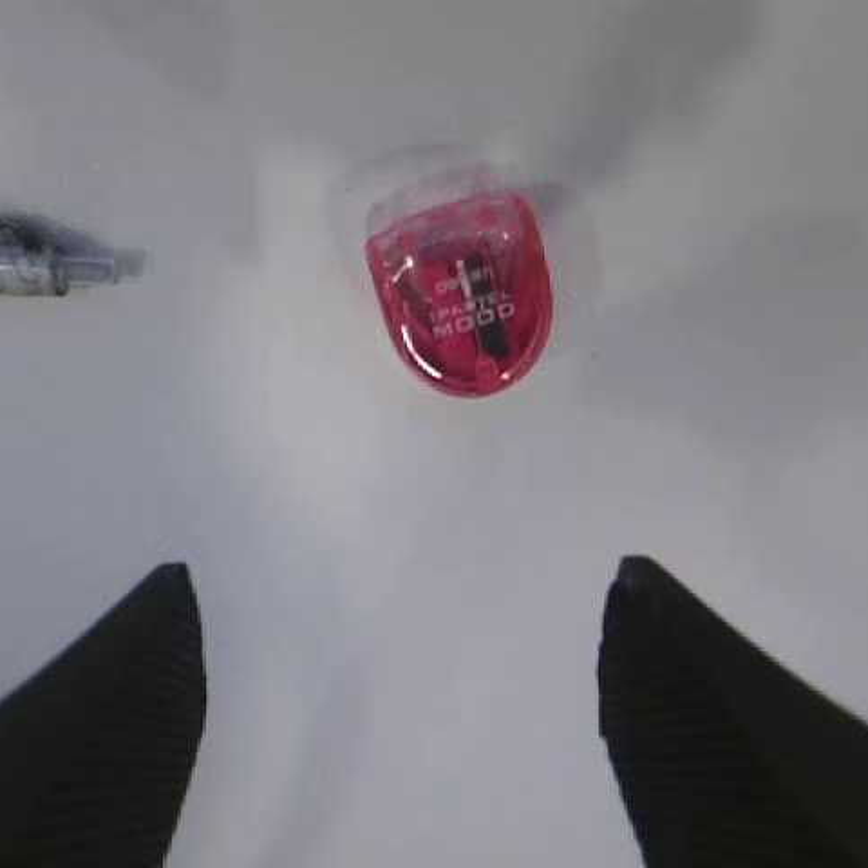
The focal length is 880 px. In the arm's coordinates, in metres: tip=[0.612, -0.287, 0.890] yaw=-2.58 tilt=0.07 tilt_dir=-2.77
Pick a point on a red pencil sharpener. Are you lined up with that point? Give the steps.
Red pencil sharpener: pixel (458, 270)
Where the gripper would land: (363, 341)
Gap right in the picture ≈ 0.019 m
Gap up in the picture ≈ 0.021 m
Picture right, in the arm's axes = (cos(yaw), sin(yaw)) = (cos(-2.58), sin(-2.58)) = (-0.846, -0.533)
Picture up, in the arm's axes = (-sin(yaw), cos(yaw)) = (0.533, -0.846)
Move = gap right * picture right + gap up * picture up = 0.019 * (-0.846, -0.533) + 0.021 * (0.533, -0.846) = (-0.005, -0.028) m
Goal = tip + move = (0.612, -0.287) + (-0.005, -0.028) = (0.607, -0.315) m
Distance to move = sqrt((-0.005)^2 + (-0.028)^2) = 0.028 m
Lined up (within 0.02 m)? 0.028 >= 0.02, so no
